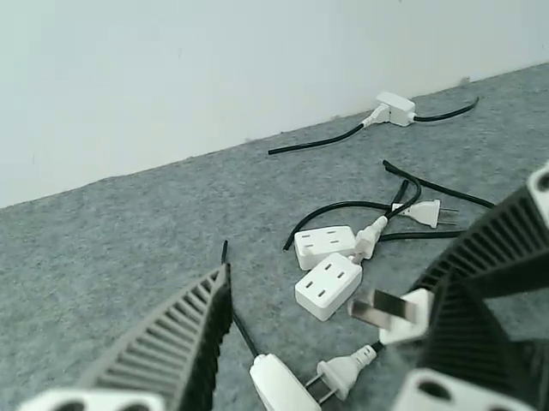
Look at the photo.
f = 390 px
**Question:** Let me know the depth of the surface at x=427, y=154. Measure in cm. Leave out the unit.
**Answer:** 43

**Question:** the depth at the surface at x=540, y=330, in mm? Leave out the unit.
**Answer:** 257

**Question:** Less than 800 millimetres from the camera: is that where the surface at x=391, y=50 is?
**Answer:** Yes

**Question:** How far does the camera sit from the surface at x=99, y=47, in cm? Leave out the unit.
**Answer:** 40

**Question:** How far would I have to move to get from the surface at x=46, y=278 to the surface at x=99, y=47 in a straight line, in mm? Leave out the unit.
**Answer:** 236

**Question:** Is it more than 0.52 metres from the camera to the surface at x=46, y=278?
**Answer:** No

